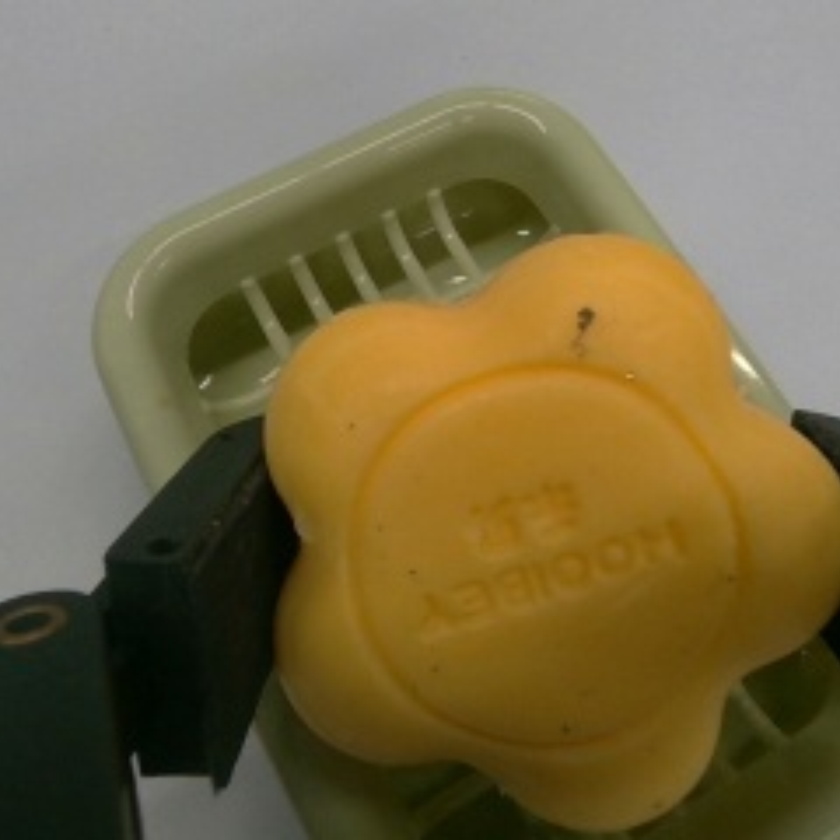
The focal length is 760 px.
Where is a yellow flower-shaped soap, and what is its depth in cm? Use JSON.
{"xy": [579, 523], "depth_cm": 6.8}
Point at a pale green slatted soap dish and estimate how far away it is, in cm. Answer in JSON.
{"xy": [407, 208], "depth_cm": 13.0}
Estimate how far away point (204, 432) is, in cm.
11.4
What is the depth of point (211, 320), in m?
0.125
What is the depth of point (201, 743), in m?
0.068
